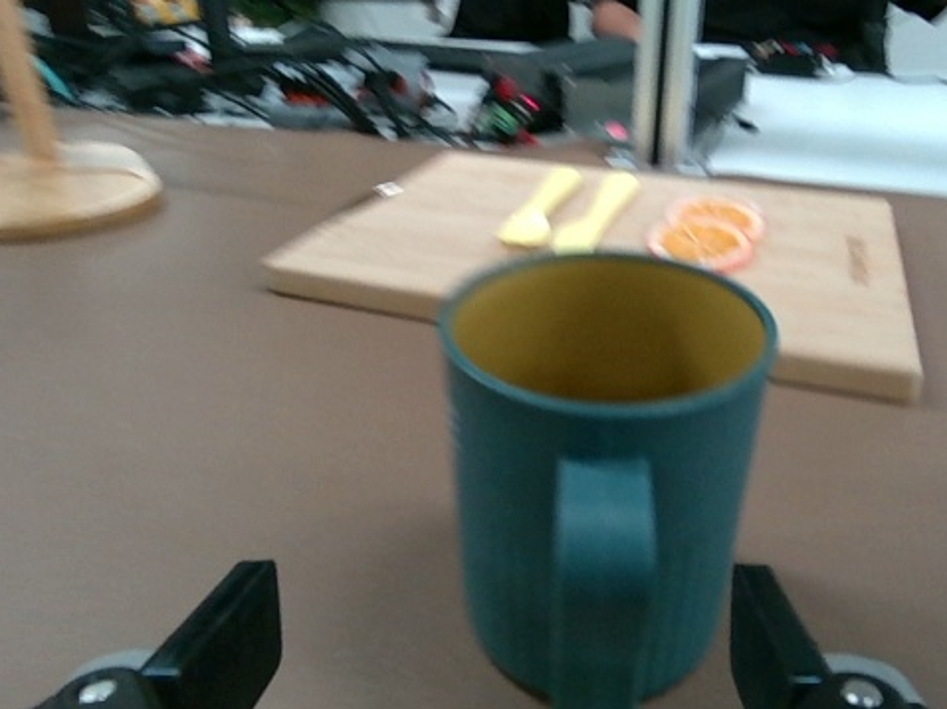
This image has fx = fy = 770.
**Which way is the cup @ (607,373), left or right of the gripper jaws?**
right

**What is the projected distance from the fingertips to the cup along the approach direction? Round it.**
7 centimetres

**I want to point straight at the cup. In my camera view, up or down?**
up

